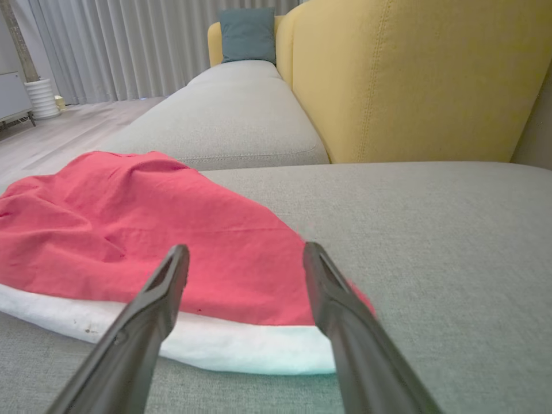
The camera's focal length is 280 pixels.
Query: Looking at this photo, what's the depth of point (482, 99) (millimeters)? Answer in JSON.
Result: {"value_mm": 501}
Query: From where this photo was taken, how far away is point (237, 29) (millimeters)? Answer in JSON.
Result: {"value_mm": 2422}
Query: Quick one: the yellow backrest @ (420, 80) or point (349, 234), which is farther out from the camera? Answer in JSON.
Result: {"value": "yellow backrest @ (420, 80)"}
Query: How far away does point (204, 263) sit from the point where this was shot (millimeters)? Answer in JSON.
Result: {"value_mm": 195}
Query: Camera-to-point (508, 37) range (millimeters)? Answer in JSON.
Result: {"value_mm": 460}
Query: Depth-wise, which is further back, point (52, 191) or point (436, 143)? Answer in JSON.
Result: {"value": "point (436, 143)"}
